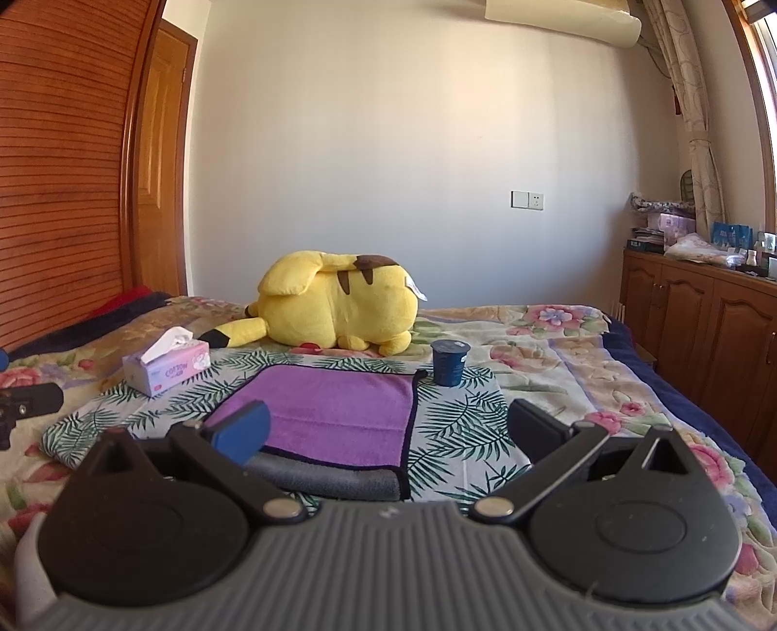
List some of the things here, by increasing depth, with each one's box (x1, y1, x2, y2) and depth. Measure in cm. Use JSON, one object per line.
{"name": "leaf print cloth", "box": [41, 349, 528, 503], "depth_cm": 43.4}
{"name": "purple towel", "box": [205, 365, 415, 468], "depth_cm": 48.7}
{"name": "pink tissue box", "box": [122, 340, 210, 397], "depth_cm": 49.5}
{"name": "dark blue cup", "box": [431, 339, 471, 387], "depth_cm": 59.2}
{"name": "yellow plush toy", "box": [200, 251, 425, 356], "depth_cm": 81.6}
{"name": "wooden door", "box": [648, 266, 714, 398], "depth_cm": 113.5}
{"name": "wooden door", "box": [621, 252, 661, 355], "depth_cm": 147.5}
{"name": "white wall socket", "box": [528, 193, 544, 211], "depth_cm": 165.5}
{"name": "wooden door", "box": [134, 20, 196, 295], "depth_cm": 168.9}

